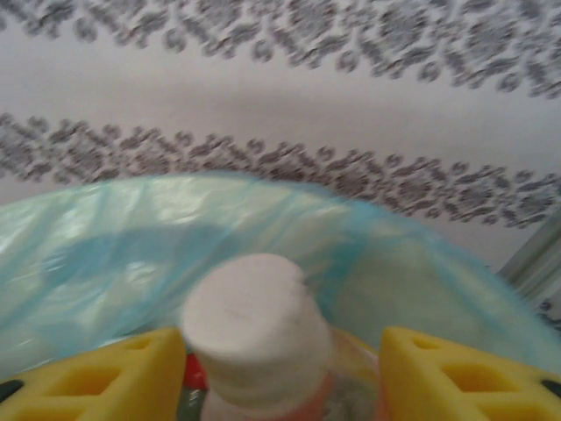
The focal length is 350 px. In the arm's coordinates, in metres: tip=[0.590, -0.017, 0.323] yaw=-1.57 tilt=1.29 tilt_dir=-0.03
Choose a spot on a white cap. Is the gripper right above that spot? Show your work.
White cap: pixel (258, 333)
Spot straight below the gripper: (283, 344)
Offset right in the image ~ -0.008 m
Offset up in the image ~ -0.004 m
Image right, in the arm's axes = (cos(yaw), sin(yaw)) = (cos(-1.57), sin(-1.57)) = (0.001, -1.000)
Image up, in the arm's axes = (-sin(yaw), cos(yaw)) = (1.000, 0.001)
Move = offset right * image right + offset up * image up = -0.008 * (0.001, -1.000) + (-0.004) * (1.000, 0.001) = (-0.004, 0.008) m
Target = tip + move = (0.590, -0.017) + (-0.004, 0.008) = (0.586, -0.009) m
Distance to move = sqrt((-0.004)**2 + 0.008**2) = 0.009 m
Lined up (within 0.02 m)? 0.009 < 0.02, so yes
